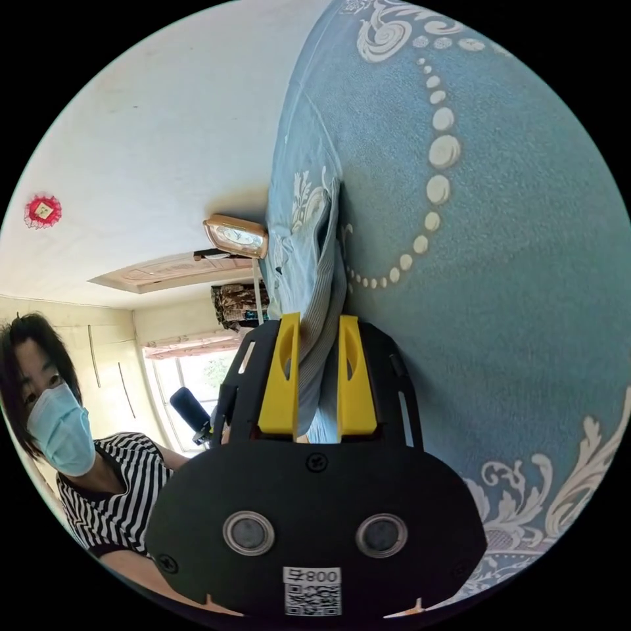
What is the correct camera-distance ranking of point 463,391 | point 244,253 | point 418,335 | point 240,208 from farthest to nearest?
point 244,253
point 240,208
point 418,335
point 463,391

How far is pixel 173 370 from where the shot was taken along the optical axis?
10.113 feet

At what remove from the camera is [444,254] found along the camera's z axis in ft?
0.289

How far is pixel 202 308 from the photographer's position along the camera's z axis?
3.069m

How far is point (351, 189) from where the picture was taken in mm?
167

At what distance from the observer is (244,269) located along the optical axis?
2.360 metres

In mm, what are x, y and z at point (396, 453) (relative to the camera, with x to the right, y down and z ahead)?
(24, 41, 46)

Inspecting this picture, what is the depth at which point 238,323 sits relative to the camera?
281.8 cm

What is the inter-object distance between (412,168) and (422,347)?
0.124 meters

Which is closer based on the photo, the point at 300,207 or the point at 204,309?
the point at 300,207

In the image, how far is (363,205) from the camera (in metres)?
0.154

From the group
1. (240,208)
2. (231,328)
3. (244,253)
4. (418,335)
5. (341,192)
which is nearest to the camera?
(418,335)

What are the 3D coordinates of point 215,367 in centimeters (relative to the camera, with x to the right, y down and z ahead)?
(-211.3, 93.7, 336.0)

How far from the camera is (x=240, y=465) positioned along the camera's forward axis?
4.2cm

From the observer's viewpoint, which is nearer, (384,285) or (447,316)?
(447,316)

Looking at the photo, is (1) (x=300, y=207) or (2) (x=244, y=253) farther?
(2) (x=244, y=253)

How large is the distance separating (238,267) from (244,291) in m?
0.386

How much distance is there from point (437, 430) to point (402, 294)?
0.105m

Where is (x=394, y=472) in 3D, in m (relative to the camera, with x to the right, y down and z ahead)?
(0.023, 0.045, 0.041)

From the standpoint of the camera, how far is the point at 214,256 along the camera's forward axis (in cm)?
140.6

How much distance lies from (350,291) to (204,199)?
0.979 m

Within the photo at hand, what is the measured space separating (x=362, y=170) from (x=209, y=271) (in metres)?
2.519

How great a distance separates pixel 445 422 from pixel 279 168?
0.689m
